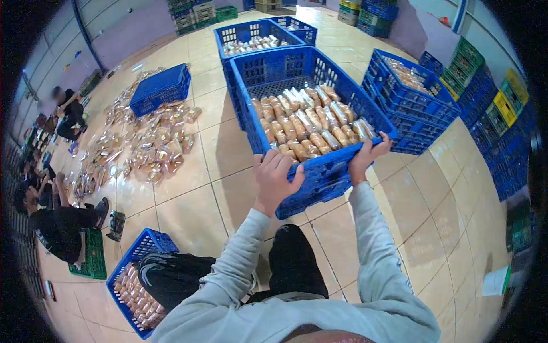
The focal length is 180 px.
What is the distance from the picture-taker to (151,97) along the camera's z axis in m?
1.175

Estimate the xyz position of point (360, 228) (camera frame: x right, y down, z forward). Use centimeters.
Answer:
(21.1, 13.7, 37.5)

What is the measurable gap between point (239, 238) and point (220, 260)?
7.4cm

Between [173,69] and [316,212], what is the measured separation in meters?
1.655

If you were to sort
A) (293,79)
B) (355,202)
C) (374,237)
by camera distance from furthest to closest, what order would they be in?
1. (293,79)
2. (355,202)
3. (374,237)

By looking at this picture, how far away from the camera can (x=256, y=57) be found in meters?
0.624

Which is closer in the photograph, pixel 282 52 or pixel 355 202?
pixel 355 202

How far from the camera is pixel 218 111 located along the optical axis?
1.186 metres

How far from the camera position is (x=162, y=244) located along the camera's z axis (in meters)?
0.687

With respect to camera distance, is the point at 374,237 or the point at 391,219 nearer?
the point at 374,237

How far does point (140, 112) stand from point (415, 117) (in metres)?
2.099

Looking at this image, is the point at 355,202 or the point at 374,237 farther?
the point at 355,202

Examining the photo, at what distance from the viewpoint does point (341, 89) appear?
0.610 m

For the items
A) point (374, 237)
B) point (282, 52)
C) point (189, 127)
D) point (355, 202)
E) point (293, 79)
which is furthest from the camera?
point (189, 127)

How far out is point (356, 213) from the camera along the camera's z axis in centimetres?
40.0

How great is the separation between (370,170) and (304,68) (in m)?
0.706

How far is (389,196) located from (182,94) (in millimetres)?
1702

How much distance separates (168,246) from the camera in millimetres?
726

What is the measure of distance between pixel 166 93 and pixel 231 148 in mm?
856

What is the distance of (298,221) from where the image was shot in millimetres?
854

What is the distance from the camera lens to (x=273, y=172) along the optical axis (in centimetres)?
34.8

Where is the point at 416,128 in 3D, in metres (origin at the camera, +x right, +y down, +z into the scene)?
(0.939, -0.286, 0.838)

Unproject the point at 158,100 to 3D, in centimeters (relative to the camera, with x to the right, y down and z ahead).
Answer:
(-100.2, -62.2, 118.7)
